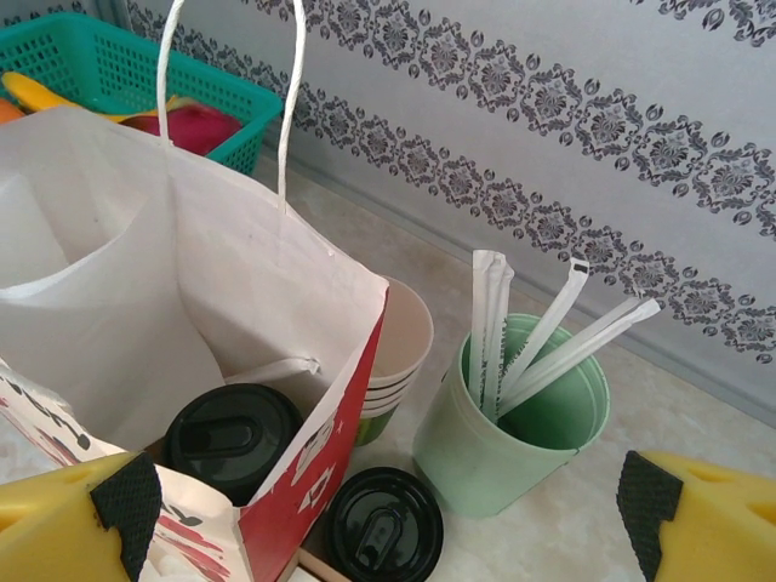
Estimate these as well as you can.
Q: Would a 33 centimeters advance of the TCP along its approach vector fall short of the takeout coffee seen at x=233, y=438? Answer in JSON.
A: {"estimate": false}
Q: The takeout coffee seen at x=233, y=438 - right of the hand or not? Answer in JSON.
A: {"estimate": false}
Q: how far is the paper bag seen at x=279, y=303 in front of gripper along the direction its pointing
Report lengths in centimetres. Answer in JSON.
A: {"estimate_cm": 18.9}
